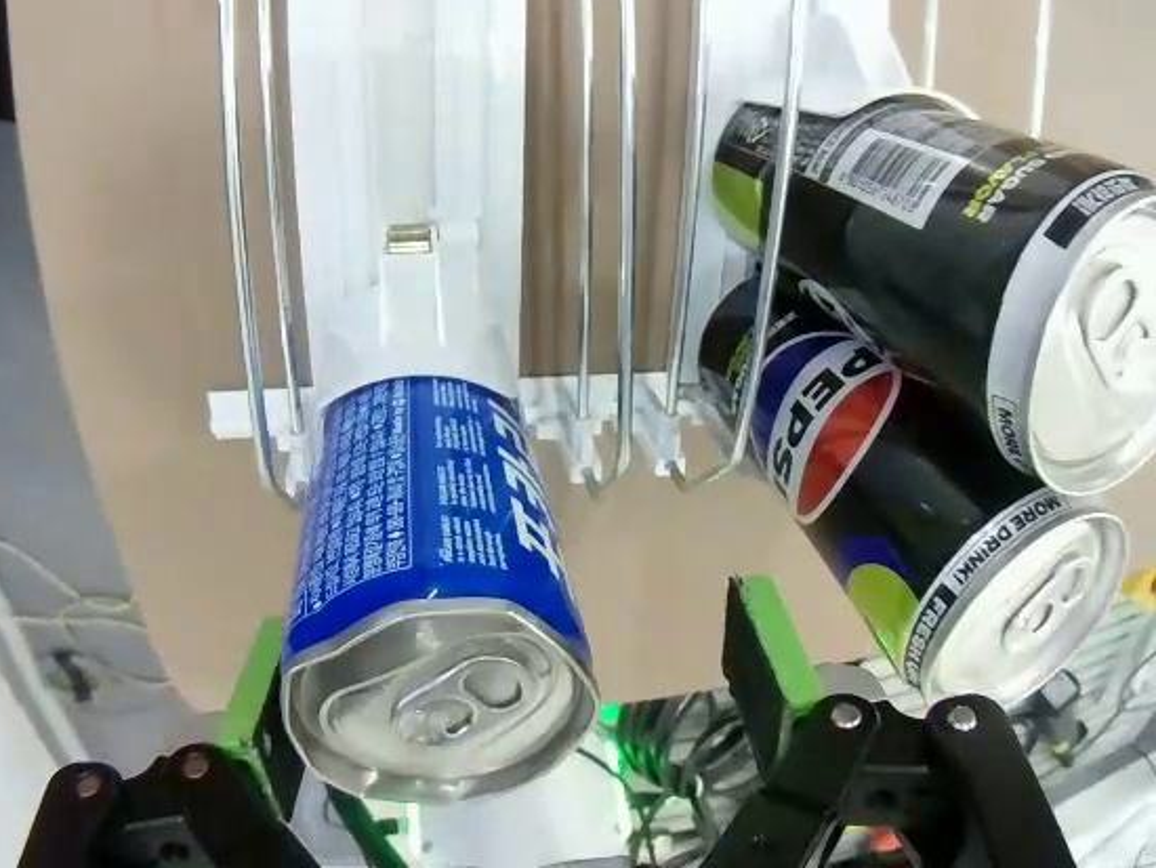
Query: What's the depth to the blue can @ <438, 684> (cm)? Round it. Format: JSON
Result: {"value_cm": 11}
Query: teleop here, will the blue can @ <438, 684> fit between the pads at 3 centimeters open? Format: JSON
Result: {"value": false}
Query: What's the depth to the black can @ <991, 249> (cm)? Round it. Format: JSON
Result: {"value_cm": 10}
